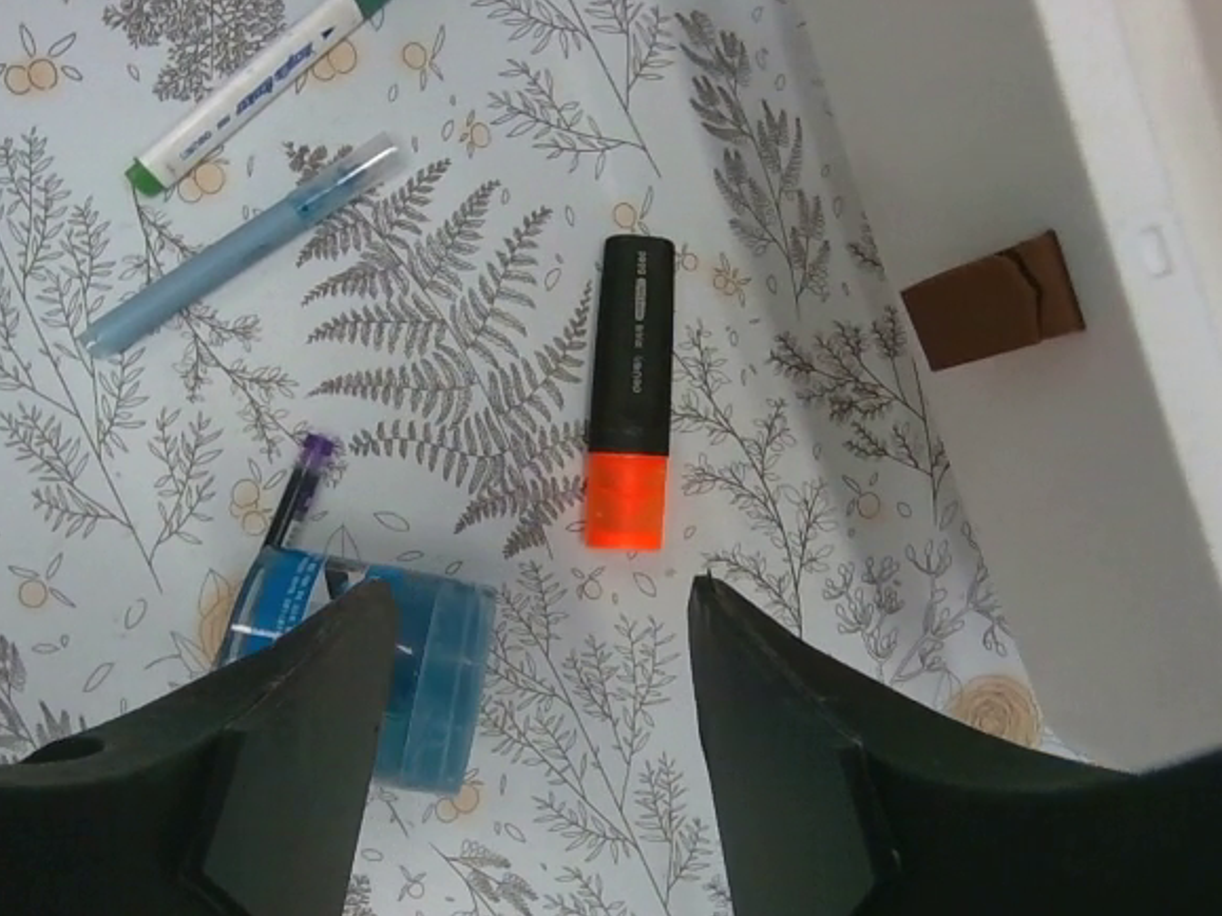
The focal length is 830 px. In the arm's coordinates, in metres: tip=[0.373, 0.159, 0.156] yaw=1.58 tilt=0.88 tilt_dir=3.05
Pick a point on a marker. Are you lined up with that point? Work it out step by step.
Marker: pixel (634, 338)
Going straight down, the gripper lands at: (499, 545)
Error right in the picture ≈ 0.044 m
Error up in the picture ≈ 0.070 m
Picture right, in the arm's axes = (cos(yaw), sin(yaw)) = (cos(1.58), sin(1.58)) = (-0.009, 1.000)
Picture up, in the arm's axes = (-sin(yaw), cos(yaw)) = (-1.000, -0.009)
Move = error right × picture right + error up × picture up = 0.044 × (-0.009, 1.000) + 0.070 × (-1.000, -0.009) = (-0.070, 0.043) m
Target = tip + move = (0.373, 0.159) + (-0.070, 0.043) = (0.303, 0.202) m
Distance to move = √((-0.070)² + 0.043²) = 0.082 m
Lined up (within 0.02 m)? 0.082 ≥ 0.02, so no
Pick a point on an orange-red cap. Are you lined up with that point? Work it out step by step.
Orange-red cap: pixel (623, 497)
Going straight down, the gripper lands at: (499, 545)
Error right in the picture ≈ 0.039 m
Error up in the picture ≈ 0.017 m
Picture right, in the arm's axes = (cos(yaw), sin(yaw)) = (cos(1.58), sin(1.58)) = (-0.009, 1.000)
Picture up, in the arm's axes = (-sin(yaw), cos(yaw)) = (-1.000, -0.009)
Move = error right × picture right + error up × picture up = 0.039 × (-0.009, 1.000) + 0.017 × (-1.000, -0.009) = (-0.017, 0.039) m
Target = tip + move = (0.373, 0.159) + (-0.017, 0.039) = (0.356, 0.198) m
Distance to move = √((-0.017)² + 0.039²) = 0.043 m
Lined up (within 0.02 m)? 0.043 ≥ 0.02, so no
